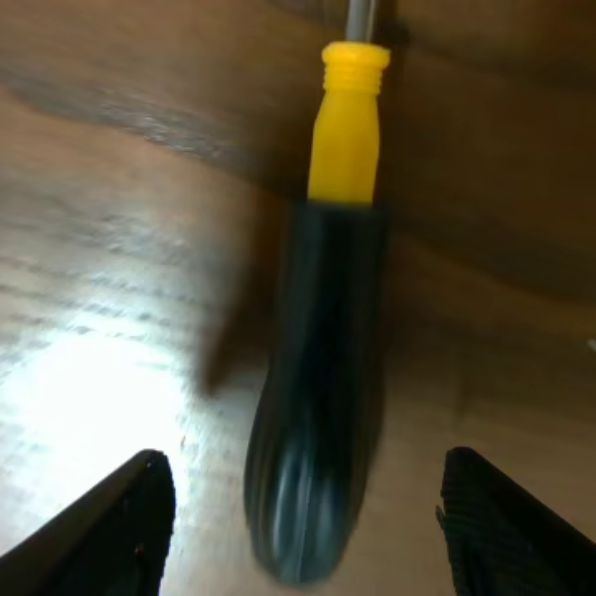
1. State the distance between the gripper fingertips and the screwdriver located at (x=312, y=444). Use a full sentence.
The screwdriver located at (x=312, y=444) sits 1.0 centimeters from the gripper's fingertips.
